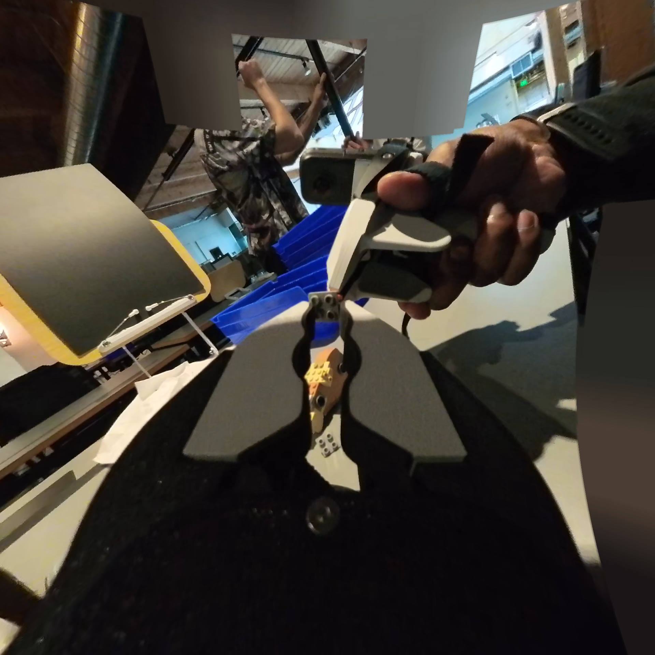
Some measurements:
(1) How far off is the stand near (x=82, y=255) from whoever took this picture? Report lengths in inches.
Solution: 23.2 inches, roughly.
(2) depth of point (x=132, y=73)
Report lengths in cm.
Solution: Point (x=132, y=73) sits about 257.9 centimetres away.
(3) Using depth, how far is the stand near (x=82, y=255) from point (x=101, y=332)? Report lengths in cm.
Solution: Looks like 17.8 centimetres.
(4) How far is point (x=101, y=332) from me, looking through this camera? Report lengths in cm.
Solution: Close to 56.4 centimetres.
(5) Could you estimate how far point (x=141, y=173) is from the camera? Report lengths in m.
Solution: Looks like 3.439 metres.
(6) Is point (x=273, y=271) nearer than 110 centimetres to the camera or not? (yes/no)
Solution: No.
